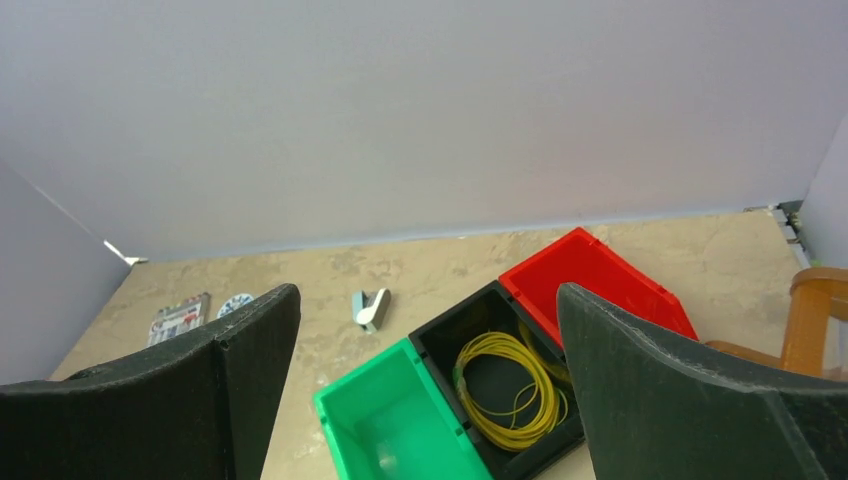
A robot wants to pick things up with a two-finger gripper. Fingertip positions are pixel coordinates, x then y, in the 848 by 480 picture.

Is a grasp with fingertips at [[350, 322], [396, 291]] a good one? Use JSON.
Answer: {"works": true}

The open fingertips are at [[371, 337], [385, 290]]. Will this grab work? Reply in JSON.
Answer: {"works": true}

